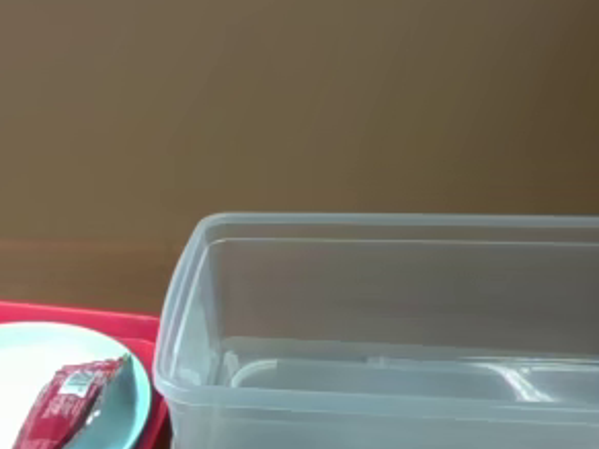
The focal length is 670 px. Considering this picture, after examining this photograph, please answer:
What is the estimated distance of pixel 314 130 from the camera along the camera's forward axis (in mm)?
582

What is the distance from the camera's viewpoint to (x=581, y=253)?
413 millimetres

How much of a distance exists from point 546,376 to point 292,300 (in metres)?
0.165

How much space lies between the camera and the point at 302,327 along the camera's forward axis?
437mm

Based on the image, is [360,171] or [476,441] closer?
[476,441]

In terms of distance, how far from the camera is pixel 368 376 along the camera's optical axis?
42.2cm

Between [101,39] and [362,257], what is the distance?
30.3 cm

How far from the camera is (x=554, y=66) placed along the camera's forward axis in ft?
1.842

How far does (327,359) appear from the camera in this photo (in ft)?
1.430

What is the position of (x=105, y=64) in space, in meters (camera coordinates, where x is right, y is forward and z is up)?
(-0.166, 0.560, 0.137)

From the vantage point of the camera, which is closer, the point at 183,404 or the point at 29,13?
the point at 183,404

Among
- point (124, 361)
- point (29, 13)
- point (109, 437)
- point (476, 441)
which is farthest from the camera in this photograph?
point (29, 13)

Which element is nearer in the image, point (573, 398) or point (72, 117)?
point (573, 398)

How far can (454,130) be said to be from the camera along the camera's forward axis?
582mm

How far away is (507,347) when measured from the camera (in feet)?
1.441

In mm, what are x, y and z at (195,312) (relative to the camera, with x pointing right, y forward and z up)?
(-54, 339, -46)

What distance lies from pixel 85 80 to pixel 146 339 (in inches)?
9.69

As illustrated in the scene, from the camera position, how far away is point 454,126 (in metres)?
0.580

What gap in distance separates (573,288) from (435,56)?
229mm

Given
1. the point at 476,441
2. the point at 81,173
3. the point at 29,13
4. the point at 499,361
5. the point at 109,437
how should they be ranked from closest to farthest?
the point at 476,441 → the point at 109,437 → the point at 499,361 → the point at 29,13 → the point at 81,173

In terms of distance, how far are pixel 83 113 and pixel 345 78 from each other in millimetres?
229

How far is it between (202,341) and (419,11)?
0.334m

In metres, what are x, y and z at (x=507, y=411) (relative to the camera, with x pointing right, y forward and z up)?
(0.074, 0.246, -0.067)
